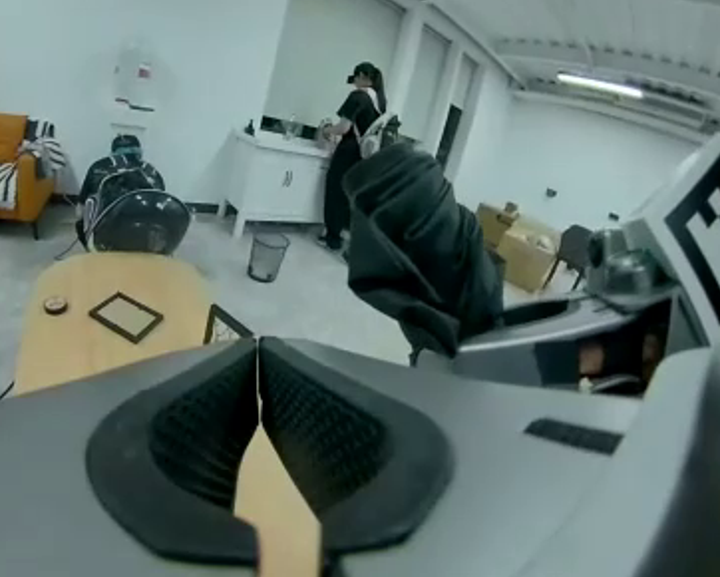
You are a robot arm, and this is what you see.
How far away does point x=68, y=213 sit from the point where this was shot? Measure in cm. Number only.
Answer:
139.4
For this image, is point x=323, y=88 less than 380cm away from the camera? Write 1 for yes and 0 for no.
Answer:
1
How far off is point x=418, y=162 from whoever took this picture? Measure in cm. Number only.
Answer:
18.4
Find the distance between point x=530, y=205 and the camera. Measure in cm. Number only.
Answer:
533.2
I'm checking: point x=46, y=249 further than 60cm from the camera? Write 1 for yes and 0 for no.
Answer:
1
